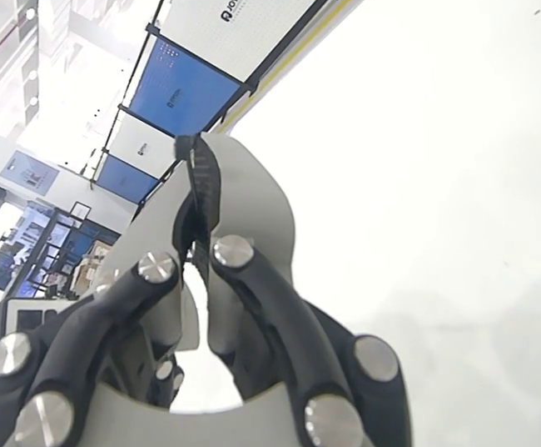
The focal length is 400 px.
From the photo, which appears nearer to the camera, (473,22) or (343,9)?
(473,22)

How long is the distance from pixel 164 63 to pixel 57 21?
14.728ft

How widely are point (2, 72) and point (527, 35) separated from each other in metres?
7.652

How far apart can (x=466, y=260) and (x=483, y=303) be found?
2.4 cm

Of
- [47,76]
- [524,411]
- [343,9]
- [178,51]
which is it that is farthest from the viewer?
[47,76]

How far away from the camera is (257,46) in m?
2.772

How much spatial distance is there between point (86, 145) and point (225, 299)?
6841 mm

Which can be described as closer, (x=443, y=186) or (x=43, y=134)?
(x=443, y=186)

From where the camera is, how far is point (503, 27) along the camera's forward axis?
252mm

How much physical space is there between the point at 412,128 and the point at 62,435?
11.20 inches

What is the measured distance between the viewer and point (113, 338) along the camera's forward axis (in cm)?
7.9

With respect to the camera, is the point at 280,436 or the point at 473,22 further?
the point at 473,22

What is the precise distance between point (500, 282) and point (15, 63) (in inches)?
304.93

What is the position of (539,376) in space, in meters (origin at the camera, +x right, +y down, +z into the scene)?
(0.097, 0.053, 0.170)

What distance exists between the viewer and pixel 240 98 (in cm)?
328.7

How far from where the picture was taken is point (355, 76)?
1.277ft

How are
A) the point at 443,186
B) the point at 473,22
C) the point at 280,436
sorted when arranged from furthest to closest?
the point at 473,22 → the point at 443,186 → the point at 280,436

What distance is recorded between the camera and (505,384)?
6.99 inches

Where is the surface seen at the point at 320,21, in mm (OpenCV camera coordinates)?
(338, -1331, 2370)

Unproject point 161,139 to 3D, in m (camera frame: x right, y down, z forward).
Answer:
(-1.180, -0.950, 3.935)

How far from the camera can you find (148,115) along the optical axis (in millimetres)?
3705

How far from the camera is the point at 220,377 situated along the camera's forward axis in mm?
369

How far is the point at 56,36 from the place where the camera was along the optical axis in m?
5.763
